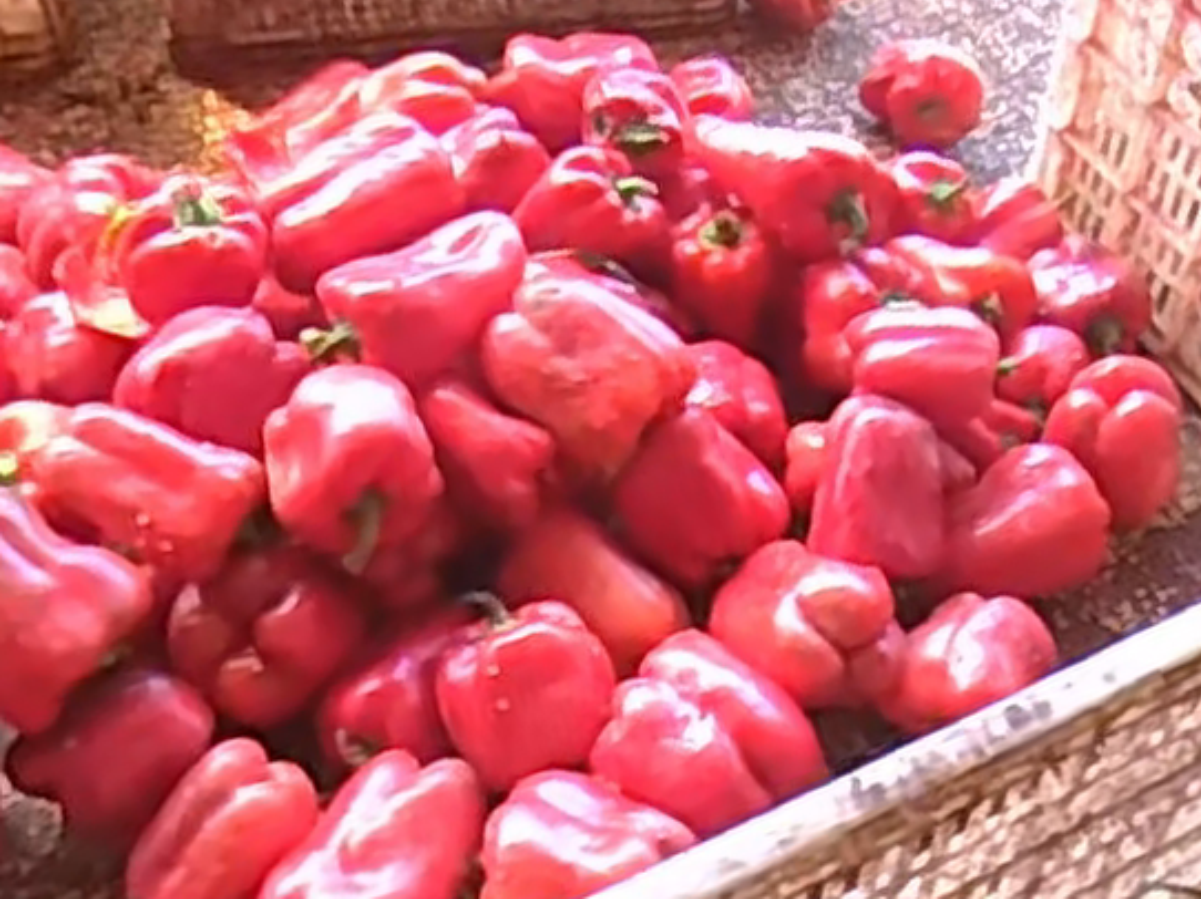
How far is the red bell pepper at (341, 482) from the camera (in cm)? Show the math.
Edge pixels: (354, 364), (354, 574)
True size ≈ 11.0 cm
Size in the image = 574 - 364 = 210 px
Focal length ≈ 1500 px
Depth = focal length × true size / size in the image = 1500 × 11.0 / 210 = 78.6 cm
